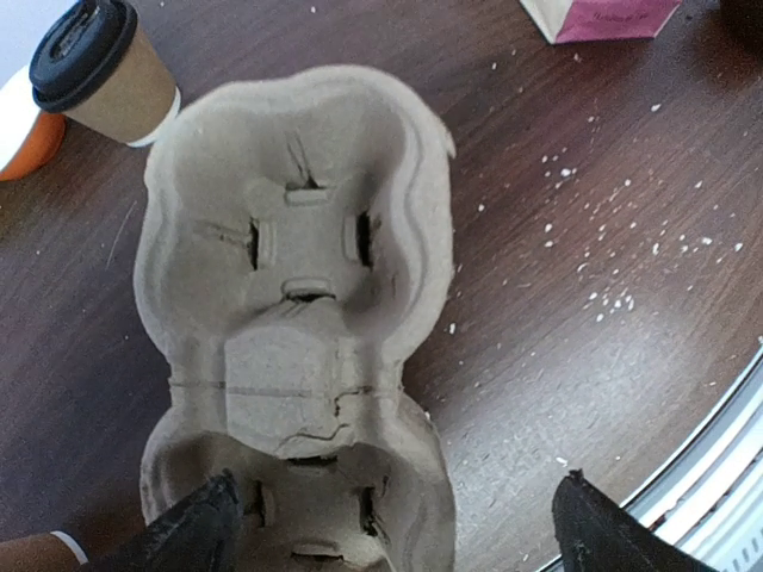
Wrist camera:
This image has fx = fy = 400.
If the pink-and-white paper bag near column 565, row 20 slid sideways at a constant speed, which way, left or right, would get it out of the photo later?
Left.

For a person standing where the camera is and facing the same way, which hand, left or right, is farther from the pink-and-white paper bag near column 565, row 20?
Left.

If the camera image were mistakenly flipped horizontally, would the cup appear to the left or right of the gripper?
Right.

